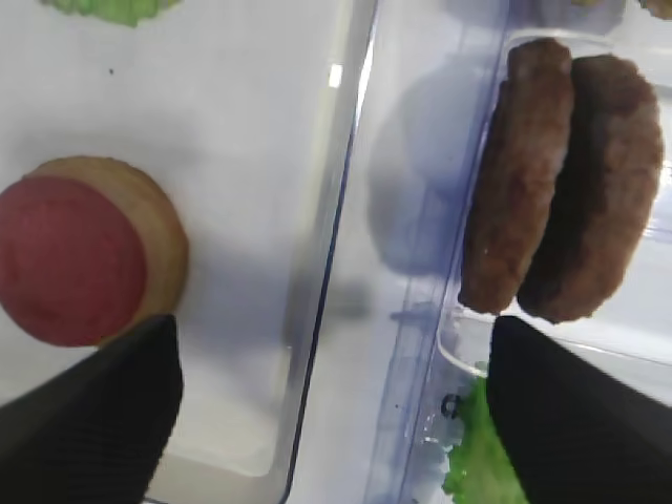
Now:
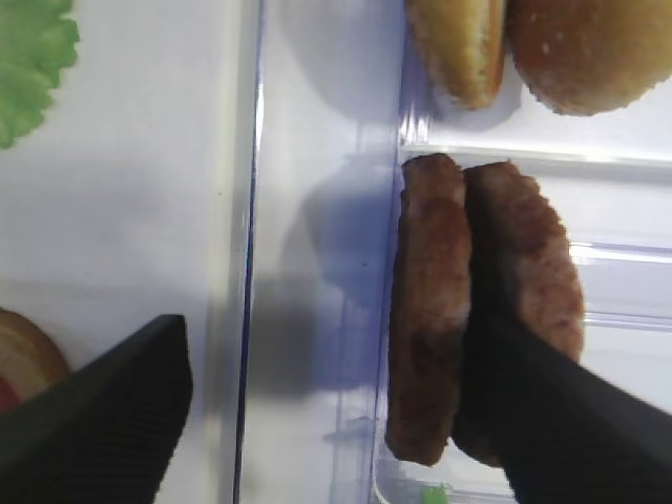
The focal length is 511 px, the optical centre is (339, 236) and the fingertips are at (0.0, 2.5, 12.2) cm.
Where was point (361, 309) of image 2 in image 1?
[441, 201]
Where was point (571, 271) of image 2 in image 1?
[656, 129]
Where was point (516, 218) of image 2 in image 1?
[613, 88]
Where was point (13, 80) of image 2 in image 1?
out of view
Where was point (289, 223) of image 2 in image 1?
[385, 115]
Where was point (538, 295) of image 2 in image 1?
[623, 145]
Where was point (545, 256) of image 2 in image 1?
[635, 116]
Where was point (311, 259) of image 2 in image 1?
[400, 149]
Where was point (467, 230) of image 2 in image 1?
[572, 90]
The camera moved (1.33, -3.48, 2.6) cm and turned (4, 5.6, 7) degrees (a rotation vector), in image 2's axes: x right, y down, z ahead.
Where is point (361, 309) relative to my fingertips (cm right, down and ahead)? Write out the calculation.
In image 1: (441, 201)
Lens distortion: small
With the camera's turn undone = (441, 201) rotated by (-4, -5.6, -7) degrees = (387, 228)
Parallax in y = 228 − 309 = -81 px
Pixels from centre = 228 − 236 = -8 px
Depth = (focal length × move down − pixels from centre × move ahead) ÷ parallax = (511 × (-3.48) − (-8) × 2.6) ÷ (-81) = (-1778.28 − (-20.8)) ÷ (-81) = -1757.48 ÷ (-81) = 21.7 cm
Right of the camera = (x − centre x) × depth ÷ focal length = (361 − 339) × 21.7 ÷ 511 = 0.9 cm
Down from the camera = (y − centre y) × depth ÷ focal length = (309 − 236) × 21.7 ÷ 511 = 3.1 cm
Offset = (right, down, depth) − fingertips = (0.9, 3.1, 21.7) − (0.0, 2.5, 12.2) = (0.9, 0.6, 9.5) cm
Would closing now pinch that exact spot? no
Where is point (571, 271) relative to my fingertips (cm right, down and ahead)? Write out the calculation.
In image 1: (656, 129)
Lens distortion: small
With the camera's turn undone = (656, 129) rotated by (-4, -5.6, -7) degrees = (575, 138)
Parallax in y = 138 − 271 = -133 px
Pixels from centre = 138 − 236 = -98 px
Depth = (focal length × move down − pixels from centre × move ahead) ÷ parallax = (511 × (-3.48) − (-98) × 2.6) ÷ (-133) = (-1778.28 − (-254.8)) ÷ (-133) = -1523.48 ÷ (-133) = 11.5 cm
Right of the camera = (x − centre x) × depth ÷ focal length = (571 − 339) × 11.5 ÷ 511 = 5.2 cm
Down from the camera = (y − centre y) × depth ÷ focal length = (271 − 236) × 11.5 ÷ 511 = 0.8 cm
Offset = (right, down, depth) − fingertips = (5.2, 0.8, 11.5) − (0.0, 2.5, 12.2) = (5.2, -1.7, -0.7) cm
Would closing now pinch that exact spot? no
